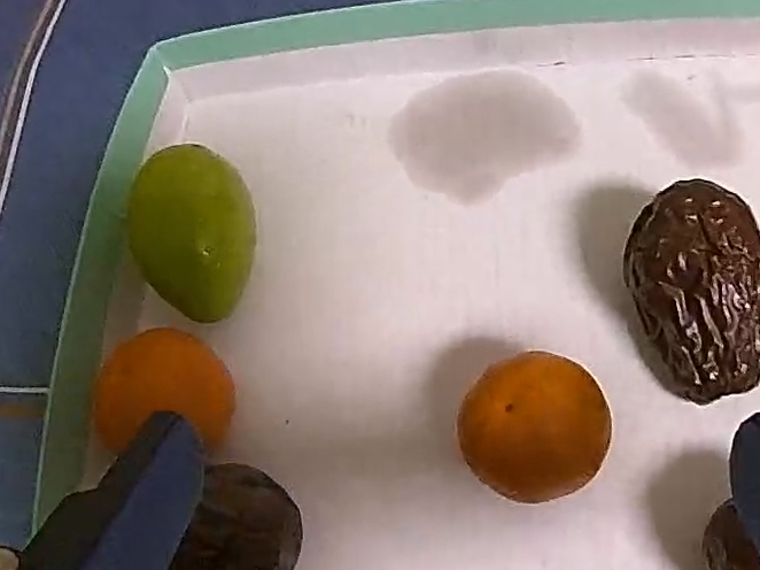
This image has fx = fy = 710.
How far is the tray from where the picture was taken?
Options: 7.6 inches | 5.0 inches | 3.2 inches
7.6 inches
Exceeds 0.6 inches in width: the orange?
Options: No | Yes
Yes
